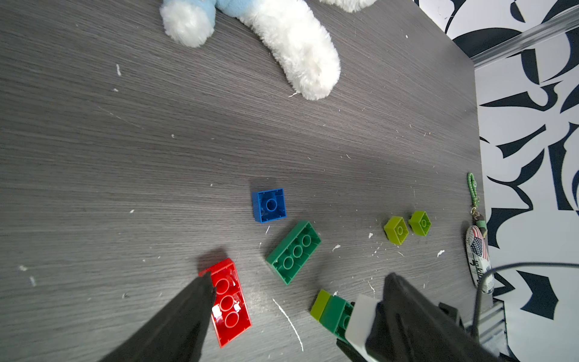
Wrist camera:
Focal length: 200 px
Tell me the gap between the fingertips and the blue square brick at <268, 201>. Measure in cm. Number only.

13.8

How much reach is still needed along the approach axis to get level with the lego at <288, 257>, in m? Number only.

0.101

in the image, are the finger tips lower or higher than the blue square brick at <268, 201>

lower

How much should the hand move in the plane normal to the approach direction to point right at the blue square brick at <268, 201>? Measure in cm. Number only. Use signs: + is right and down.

(-2.9, 4.1)

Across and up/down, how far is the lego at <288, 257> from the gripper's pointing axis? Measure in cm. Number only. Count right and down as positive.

(-0.7, 9.1)

